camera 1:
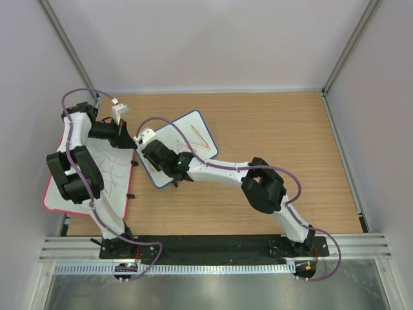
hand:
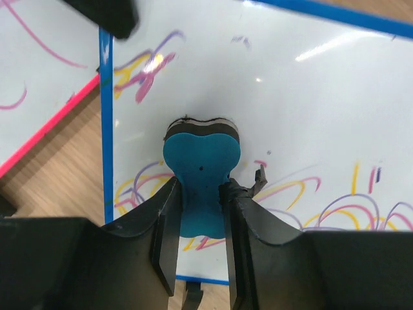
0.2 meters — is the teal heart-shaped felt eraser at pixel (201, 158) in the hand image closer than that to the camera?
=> Yes
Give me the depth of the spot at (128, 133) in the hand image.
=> Approximately 0.137 meters.
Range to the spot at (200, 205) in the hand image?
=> Depth: 0.141 meters.
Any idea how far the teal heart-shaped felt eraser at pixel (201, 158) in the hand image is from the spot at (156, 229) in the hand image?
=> It comes to 0.054 meters.
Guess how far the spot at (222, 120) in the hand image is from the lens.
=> The depth is 0.131 meters.
